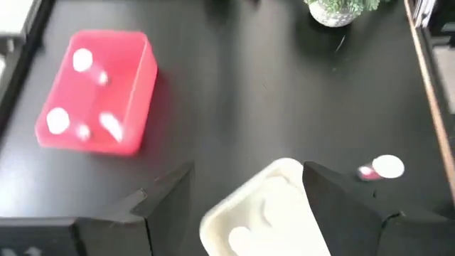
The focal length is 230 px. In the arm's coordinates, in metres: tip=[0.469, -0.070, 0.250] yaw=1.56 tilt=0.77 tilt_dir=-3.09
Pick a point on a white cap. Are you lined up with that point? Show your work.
White cap: pixel (387, 164)
Going straight down, the gripper lands at: (247, 211)
Gap right in the image ≈ 0.166 m
Gap up in the image ≈ 0.045 m
Image right, in the arm's axes = (cos(yaw), sin(yaw)) = (cos(1.56), sin(1.56)) = (0.011, 1.000)
Image up, in the arm's axes = (-sin(yaw), cos(yaw)) = (-1.000, 0.011)
Move = gap right · image right + gap up · image up = 0.166 · (0.011, 1.000) + 0.045 · (-1.000, 0.011) = (-0.043, 0.166) m
Goal = tip + move = (0.469, -0.070) + (-0.043, 0.166) = (0.426, 0.096) m
Length of the move = √((-0.043)² + 0.166²) = 0.171 m
Lined up (within 0.02 m)? 0.171 ≥ 0.02, so no
